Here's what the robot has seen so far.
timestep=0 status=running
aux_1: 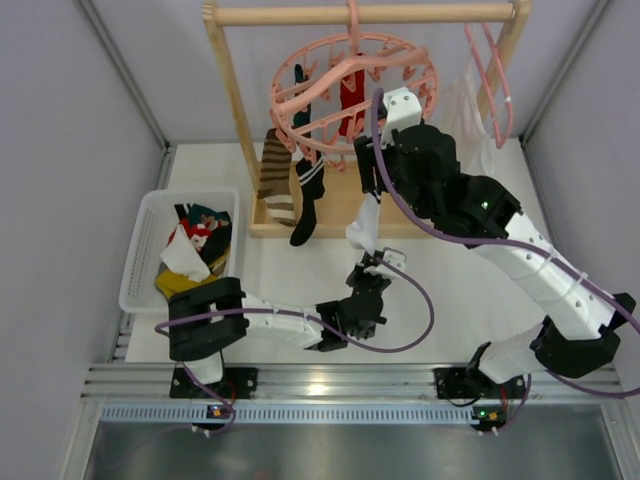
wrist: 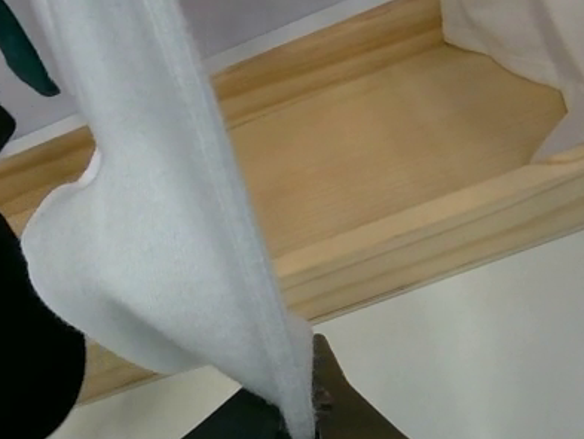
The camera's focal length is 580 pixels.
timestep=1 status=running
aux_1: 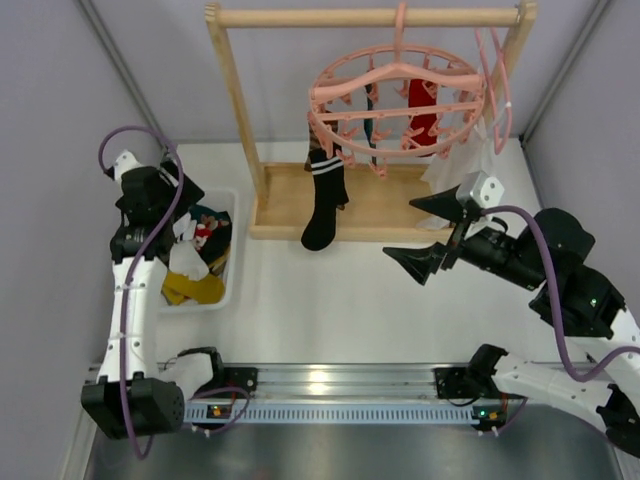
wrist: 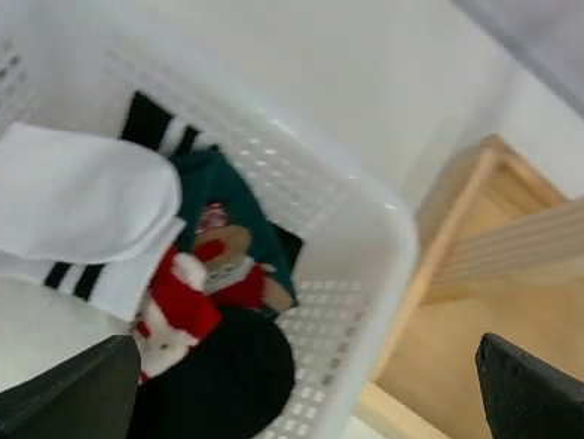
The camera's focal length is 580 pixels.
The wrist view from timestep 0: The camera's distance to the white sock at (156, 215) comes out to 3.7 inches.
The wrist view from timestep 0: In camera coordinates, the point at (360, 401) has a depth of 3.8 inches.
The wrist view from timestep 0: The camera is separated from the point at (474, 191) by 12.4 inches.
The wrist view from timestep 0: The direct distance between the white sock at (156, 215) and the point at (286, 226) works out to 12.5 inches.
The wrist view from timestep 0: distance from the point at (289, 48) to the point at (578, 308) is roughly 11.5 inches
